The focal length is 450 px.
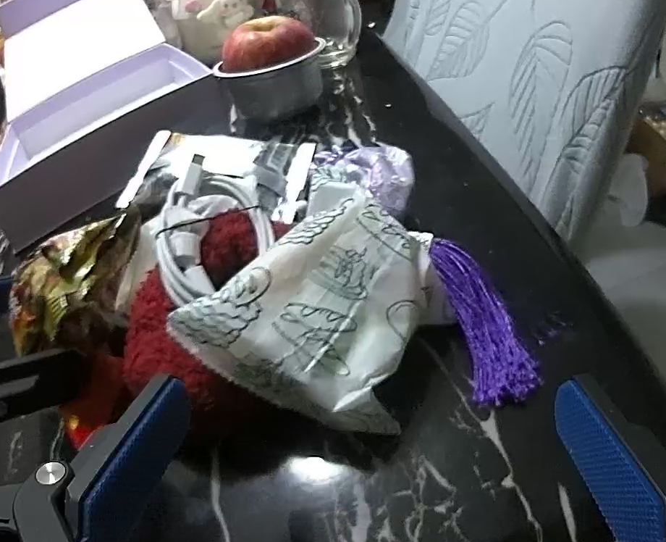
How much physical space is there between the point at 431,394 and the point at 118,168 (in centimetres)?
29.6

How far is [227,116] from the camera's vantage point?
358mm

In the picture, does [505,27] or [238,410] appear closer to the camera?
[238,410]

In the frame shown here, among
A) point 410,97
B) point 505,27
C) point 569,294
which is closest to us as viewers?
point 569,294

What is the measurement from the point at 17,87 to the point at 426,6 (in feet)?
1.85

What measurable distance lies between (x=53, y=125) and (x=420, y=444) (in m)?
0.53

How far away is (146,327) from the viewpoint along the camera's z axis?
0.16m

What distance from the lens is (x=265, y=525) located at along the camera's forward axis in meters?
0.14

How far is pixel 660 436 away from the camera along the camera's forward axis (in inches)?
5.20

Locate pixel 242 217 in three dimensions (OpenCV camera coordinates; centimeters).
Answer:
(-4.2, -2.5, 20.3)

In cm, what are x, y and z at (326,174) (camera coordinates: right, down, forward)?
(-0.3, -4.9, 22.5)

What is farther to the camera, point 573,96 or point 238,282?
point 573,96

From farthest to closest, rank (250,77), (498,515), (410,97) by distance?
(410,97) → (250,77) → (498,515)

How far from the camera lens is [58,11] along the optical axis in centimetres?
50.4

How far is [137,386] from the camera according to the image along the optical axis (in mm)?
150

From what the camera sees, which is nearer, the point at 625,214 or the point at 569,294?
the point at 569,294

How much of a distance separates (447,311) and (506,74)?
33.7cm

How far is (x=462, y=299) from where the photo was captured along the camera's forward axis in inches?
7.17

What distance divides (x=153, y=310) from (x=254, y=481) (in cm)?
7.7

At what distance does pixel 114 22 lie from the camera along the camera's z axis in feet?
1.59

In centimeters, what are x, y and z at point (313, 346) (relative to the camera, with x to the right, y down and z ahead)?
(-0.6, 2.4, 14.3)

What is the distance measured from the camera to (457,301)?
182mm

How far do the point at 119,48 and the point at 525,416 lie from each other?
1.873 ft
